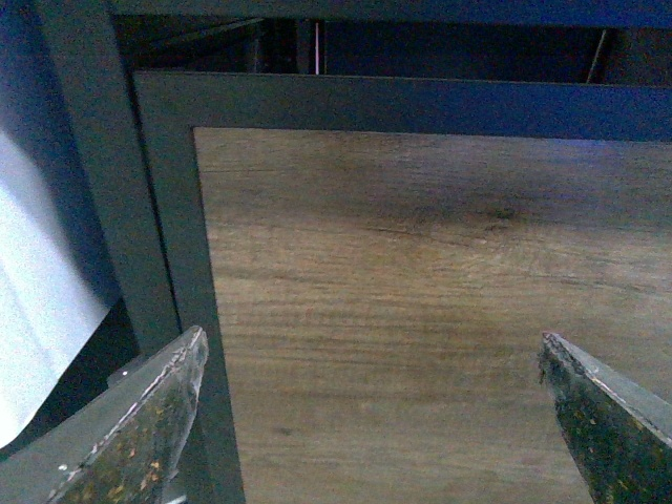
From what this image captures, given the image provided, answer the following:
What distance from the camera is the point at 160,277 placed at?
263 millimetres

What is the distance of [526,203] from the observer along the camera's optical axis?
0.242m

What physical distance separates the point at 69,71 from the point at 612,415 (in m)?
0.249

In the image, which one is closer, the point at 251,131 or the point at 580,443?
the point at 580,443

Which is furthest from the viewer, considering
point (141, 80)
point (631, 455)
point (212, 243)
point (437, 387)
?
point (437, 387)

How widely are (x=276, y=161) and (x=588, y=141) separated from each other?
0.169 m

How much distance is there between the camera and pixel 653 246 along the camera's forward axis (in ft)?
0.827

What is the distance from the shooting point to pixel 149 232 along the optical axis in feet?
0.807

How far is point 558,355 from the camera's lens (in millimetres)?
91

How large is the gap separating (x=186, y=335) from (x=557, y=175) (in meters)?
0.221

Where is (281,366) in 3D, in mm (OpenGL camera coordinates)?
(-40, -82, -312)

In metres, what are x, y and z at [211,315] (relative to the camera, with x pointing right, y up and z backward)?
(-0.082, -0.039, -0.278)

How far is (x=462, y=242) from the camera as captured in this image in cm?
25.5

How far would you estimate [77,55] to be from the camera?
0.197 meters

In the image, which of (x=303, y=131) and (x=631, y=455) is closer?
(x=631, y=455)

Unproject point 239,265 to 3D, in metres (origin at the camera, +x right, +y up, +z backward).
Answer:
(-0.060, -0.005, -0.265)

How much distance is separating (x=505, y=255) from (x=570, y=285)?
0.164ft

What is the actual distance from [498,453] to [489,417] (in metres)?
0.045

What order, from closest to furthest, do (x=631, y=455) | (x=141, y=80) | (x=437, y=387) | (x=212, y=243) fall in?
(x=631, y=455)
(x=141, y=80)
(x=212, y=243)
(x=437, y=387)

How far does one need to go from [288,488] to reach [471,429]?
0.174 metres

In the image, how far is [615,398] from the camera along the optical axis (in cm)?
7.5

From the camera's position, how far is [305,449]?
358mm

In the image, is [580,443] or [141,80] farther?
[141,80]
